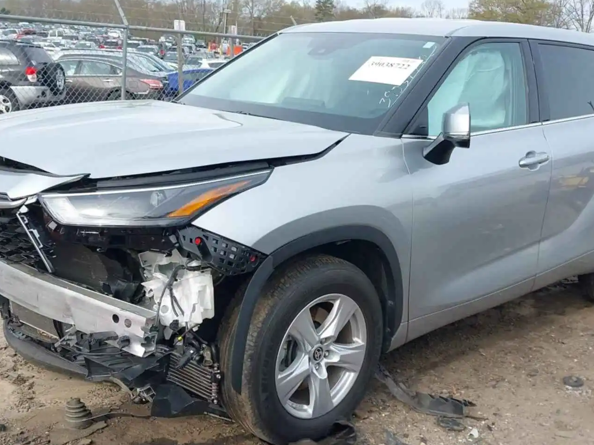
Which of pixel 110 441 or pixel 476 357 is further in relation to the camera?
pixel 476 357

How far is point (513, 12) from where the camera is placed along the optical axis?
67.1 meters

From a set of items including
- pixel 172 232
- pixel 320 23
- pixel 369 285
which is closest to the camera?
pixel 172 232

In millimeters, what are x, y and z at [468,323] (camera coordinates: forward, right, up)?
(4900, 1153, -679)

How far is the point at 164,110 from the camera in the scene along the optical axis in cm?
383

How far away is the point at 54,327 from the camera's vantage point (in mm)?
3022

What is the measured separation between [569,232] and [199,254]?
2.66 m

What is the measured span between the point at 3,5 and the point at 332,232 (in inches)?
365

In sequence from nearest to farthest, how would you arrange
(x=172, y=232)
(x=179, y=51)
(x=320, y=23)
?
(x=172, y=232) < (x=320, y=23) < (x=179, y=51)

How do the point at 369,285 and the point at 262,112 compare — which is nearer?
the point at 369,285

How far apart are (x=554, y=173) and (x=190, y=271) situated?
2349 mm

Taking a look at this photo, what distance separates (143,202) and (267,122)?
3.44 feet

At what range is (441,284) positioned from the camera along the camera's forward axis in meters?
3.61

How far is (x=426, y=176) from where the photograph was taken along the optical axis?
3.39m

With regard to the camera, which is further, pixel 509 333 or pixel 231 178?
pixel 509 333

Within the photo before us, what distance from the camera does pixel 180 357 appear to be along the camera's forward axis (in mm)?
2759

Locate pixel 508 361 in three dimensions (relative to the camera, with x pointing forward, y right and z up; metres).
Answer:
(4.34, 1.27, -0.83)

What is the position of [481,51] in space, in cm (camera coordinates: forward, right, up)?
(389, 98, 90)

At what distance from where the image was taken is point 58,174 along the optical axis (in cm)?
269

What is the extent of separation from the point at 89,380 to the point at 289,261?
0.89m

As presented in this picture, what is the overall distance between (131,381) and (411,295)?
1405 mm

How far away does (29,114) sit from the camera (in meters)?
3.57

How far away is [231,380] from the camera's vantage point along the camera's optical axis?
2.84 m
